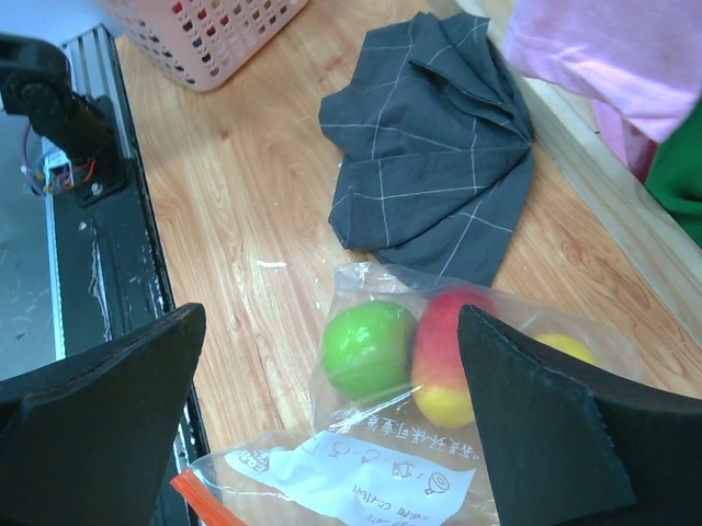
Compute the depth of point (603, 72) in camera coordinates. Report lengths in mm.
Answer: I'd estimate 195 millimeters.
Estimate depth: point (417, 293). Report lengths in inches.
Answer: It's 13.7 inches away.
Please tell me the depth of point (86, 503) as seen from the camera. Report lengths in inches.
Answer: Point (86, 503) sits about 3.3 inches away.
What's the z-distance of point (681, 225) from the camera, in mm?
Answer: That's 310 millimeters.
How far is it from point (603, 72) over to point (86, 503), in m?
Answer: 0.244 meters or so.
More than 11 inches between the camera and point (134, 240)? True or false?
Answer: True.
